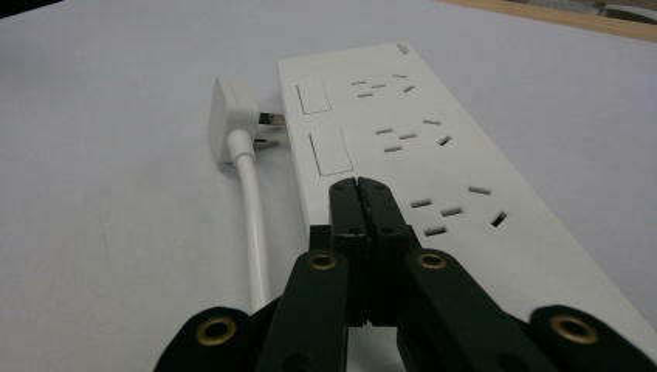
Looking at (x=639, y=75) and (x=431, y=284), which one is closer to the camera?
(x=431, y=284)

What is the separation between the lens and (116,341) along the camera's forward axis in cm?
11.8

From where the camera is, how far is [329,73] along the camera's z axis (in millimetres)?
192

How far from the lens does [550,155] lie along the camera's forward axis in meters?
0.172

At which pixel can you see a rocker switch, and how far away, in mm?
[330, 152], 144 mm

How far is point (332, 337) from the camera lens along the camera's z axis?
0.168 ft

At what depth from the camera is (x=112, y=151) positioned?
19.4 centimetres

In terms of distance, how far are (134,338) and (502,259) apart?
128 mm

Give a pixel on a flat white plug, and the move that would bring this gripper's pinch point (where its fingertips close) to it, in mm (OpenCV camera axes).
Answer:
(230, 118), offset (-54, -38, 43)

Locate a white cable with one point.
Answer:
(256,225)

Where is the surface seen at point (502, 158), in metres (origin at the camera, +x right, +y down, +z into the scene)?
(0.071, -0.011, 0.136)

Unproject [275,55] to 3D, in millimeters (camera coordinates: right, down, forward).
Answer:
(-42, -104, 266)

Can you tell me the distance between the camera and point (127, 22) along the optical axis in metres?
0.336

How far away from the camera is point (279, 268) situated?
13.5 centimetres

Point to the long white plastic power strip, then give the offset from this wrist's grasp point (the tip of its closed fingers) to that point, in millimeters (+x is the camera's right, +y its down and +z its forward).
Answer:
[403, 146], offset (24, -23, 32)

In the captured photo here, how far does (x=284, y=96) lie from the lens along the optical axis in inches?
6.99

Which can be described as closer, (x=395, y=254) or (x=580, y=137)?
(x=395, y=254)

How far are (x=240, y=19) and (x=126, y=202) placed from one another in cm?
23.0

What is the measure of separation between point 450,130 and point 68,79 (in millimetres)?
283

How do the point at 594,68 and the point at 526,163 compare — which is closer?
the point at 526,163

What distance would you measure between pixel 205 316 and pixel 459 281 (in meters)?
0.046
